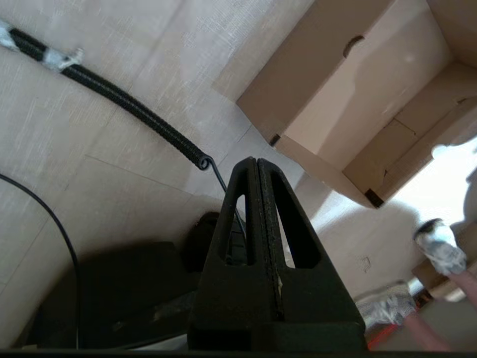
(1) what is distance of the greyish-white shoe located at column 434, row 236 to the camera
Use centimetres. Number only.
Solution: 93.2
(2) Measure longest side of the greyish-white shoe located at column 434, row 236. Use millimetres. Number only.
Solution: 169
